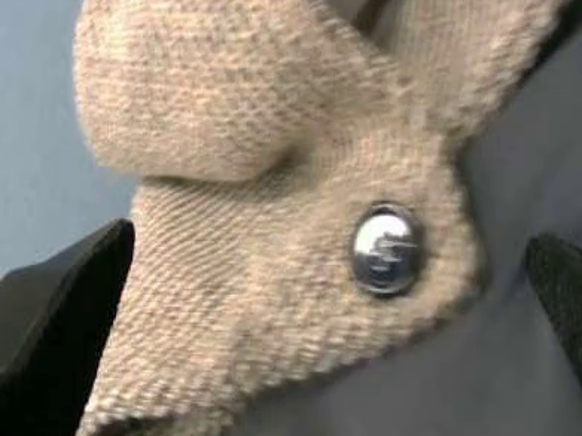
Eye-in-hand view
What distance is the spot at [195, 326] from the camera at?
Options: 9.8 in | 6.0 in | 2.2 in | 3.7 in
6.0 in
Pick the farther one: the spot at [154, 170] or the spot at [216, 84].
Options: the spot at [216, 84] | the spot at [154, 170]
the spot at [154, 170]
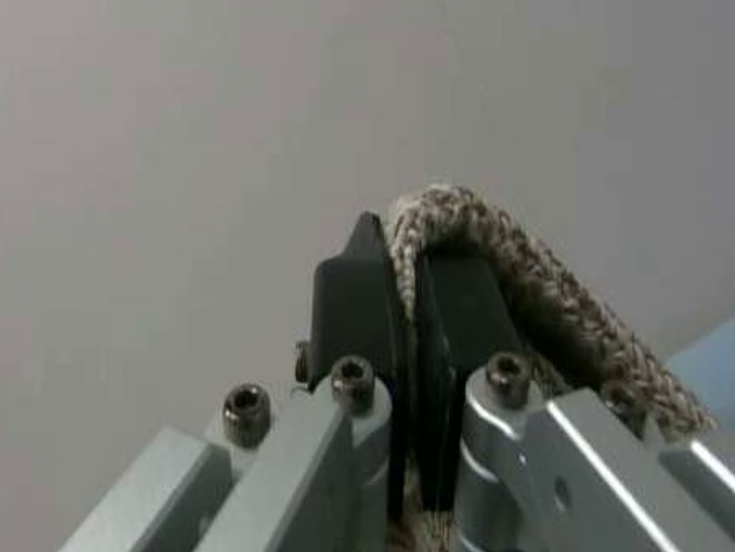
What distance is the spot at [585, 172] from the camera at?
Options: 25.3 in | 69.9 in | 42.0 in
25.3 in
